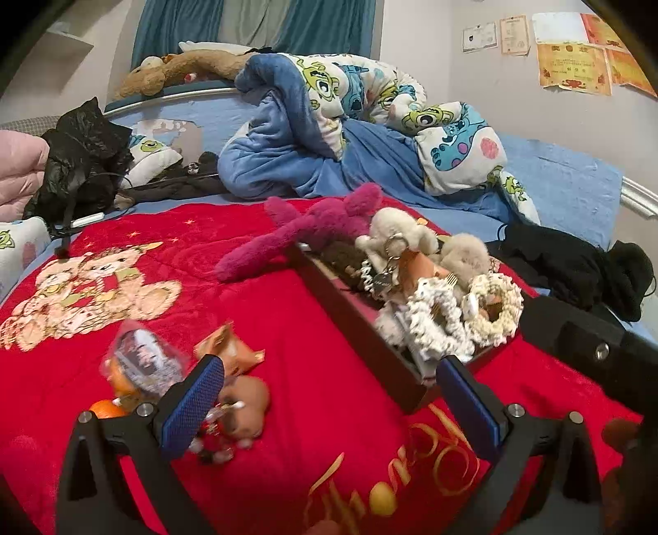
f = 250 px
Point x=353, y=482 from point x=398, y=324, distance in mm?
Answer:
Approximately 116 mm.
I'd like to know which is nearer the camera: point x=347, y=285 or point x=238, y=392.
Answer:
It's point x=238, y=392.
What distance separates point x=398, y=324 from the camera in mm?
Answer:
I'd estimate 182 mm.
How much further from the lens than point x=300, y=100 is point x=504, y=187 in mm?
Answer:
161 mm behind.
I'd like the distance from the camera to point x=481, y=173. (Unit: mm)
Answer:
Around 703 mm.
